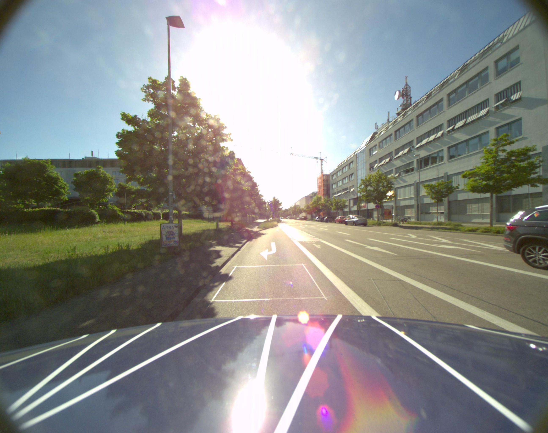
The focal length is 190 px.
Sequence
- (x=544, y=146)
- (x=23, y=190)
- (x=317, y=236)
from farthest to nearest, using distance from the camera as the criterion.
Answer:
(x=23, y=190), (x=544, y=146), (x=317, y=236)

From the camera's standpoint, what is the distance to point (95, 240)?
12.3 metres

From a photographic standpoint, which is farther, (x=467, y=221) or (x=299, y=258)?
(x=467, y=221)

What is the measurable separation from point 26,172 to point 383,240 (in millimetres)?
40396

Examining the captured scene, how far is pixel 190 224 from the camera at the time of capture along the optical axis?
31.7 meters

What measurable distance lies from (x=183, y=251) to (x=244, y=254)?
2.62 metres

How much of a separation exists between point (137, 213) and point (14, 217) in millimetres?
11473

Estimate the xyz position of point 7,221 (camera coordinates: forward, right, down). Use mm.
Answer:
(21748, -30247, 296)

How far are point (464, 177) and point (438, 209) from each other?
53.7 feet

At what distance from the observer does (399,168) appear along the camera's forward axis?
35759 mm

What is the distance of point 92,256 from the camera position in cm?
812

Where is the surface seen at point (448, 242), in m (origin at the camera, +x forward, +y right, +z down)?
(10.57, 9.52, 1.29)

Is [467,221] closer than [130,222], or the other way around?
[467,221]

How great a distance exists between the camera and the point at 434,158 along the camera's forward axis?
101ft

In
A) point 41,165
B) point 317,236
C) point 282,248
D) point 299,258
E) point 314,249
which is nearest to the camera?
point 299,258

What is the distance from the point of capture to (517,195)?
62.3ft

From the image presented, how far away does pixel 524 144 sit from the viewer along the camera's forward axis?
1799 centimetres

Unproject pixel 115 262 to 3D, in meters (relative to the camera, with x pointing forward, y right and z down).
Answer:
(5.51, -4.58, 1.26)

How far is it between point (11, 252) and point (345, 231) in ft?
71.8

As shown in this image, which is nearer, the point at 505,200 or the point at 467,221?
the point at 505,200

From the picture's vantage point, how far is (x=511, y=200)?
19.3m

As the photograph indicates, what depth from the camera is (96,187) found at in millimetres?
24903

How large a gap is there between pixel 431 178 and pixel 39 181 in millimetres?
55685
